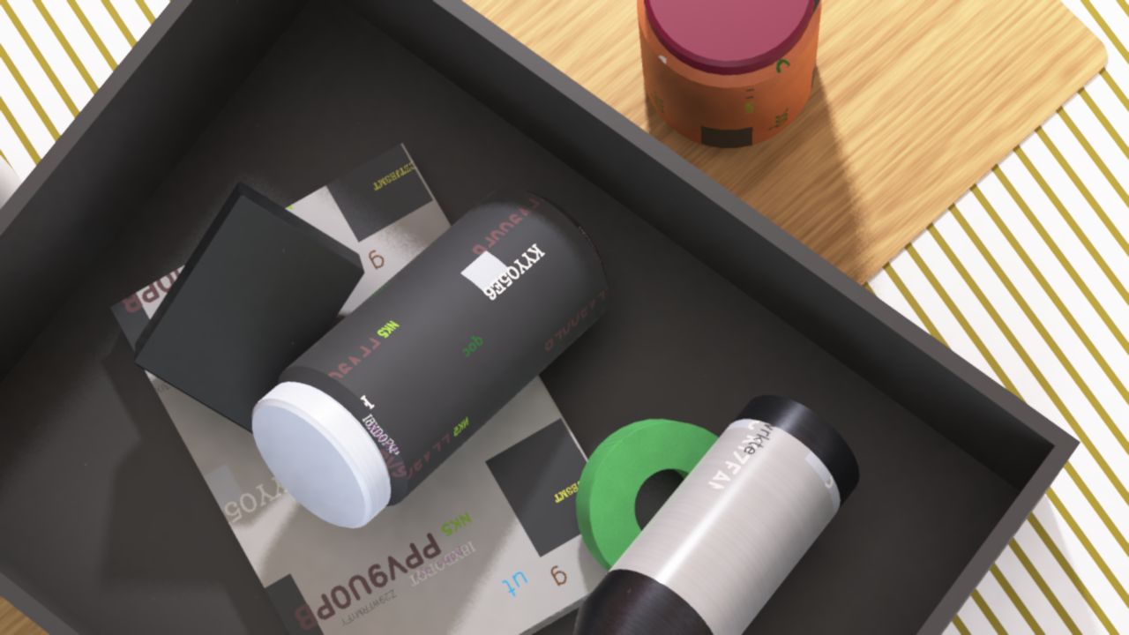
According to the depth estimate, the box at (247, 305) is 116.1 cm from the camera.
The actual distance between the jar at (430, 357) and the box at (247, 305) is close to 8.7 cm.
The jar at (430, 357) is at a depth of 112.7 cm.
